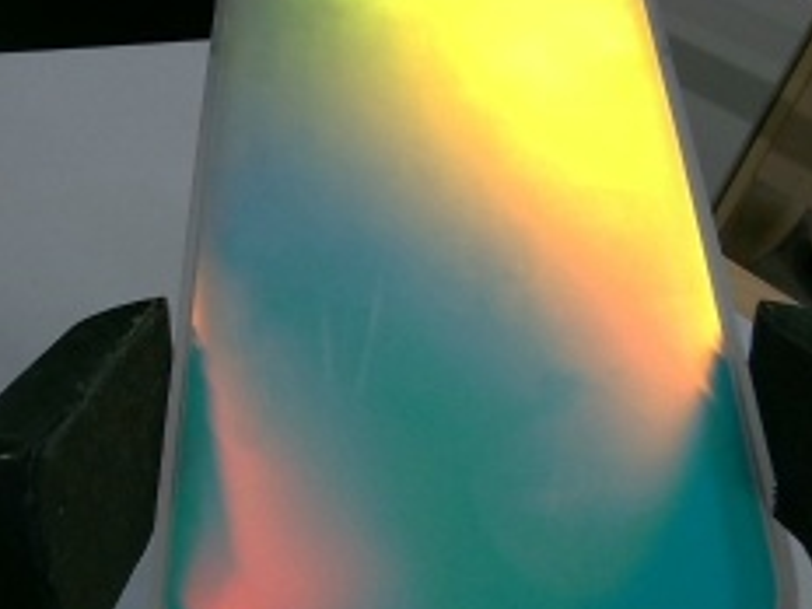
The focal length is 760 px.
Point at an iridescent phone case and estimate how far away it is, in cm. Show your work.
Pixel: (456, 313)
Opposite edges: (190, 283), (722, 283)
Span in pixels = 722 - 190 = 532 px
Real span ≈ 6.8 cm
Depth = focal length · real span / span in pixels = 760 · 6.8 / 532 = 9.7 cm
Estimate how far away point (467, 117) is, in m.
0.111
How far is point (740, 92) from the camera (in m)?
1.341
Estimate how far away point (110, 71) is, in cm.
46.4
